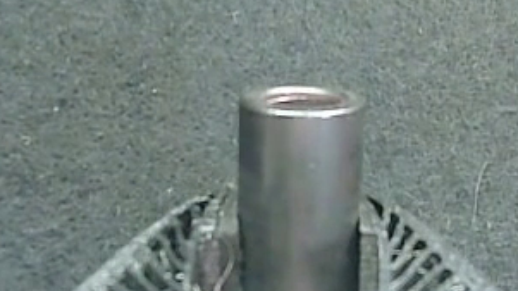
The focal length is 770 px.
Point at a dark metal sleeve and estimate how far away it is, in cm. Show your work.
Pixel: (296, 197)
Opposite edges: (238, 213), (357, 219)
Size in pixels = sqrt((357 - 238)**2 + (219 - 213)**2) = 119 px
Physical size ~ 1.9 cm
Distance from the camera = focal length * physical size / size in pixels = 770 * 1.9 / 119 = 12.3 cm
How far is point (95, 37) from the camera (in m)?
0.155
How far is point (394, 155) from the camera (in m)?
0.169
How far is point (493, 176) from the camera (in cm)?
17.4
